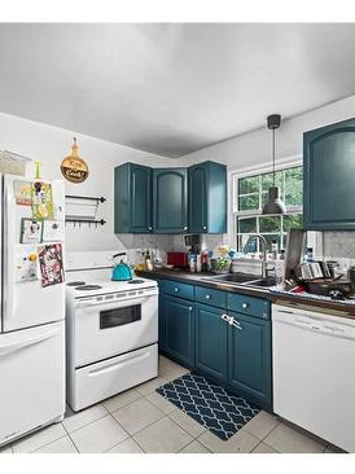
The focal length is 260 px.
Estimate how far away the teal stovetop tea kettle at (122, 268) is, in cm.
259.2
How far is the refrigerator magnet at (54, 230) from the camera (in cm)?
181.2
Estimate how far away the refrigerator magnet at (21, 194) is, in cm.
167.4
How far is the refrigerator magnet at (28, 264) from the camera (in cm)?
168.6
